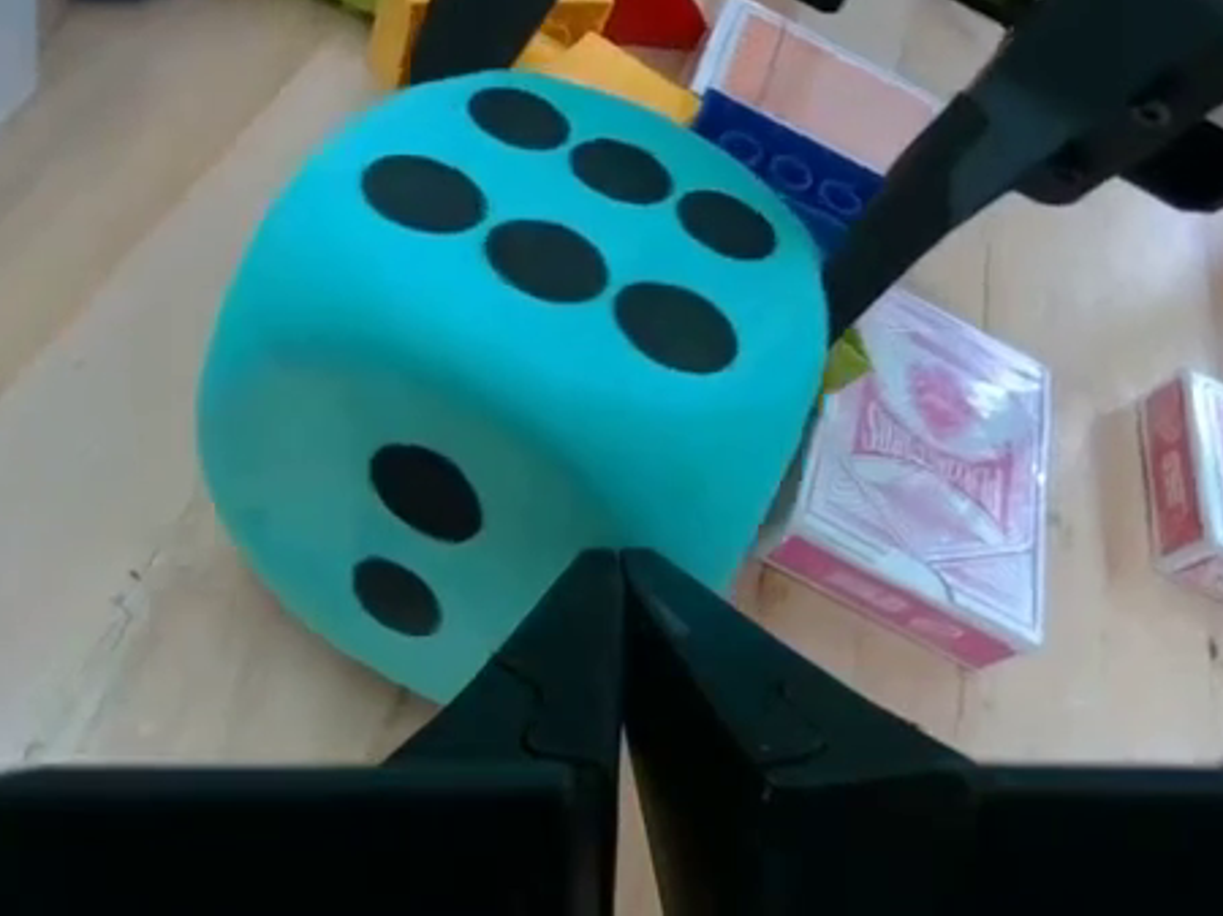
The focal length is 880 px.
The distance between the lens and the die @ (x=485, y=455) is 0.109m.
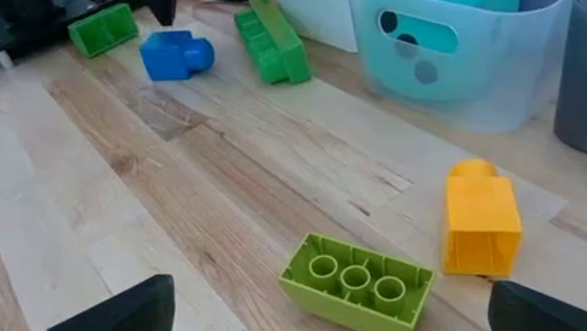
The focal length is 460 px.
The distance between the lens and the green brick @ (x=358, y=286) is 0.214m.
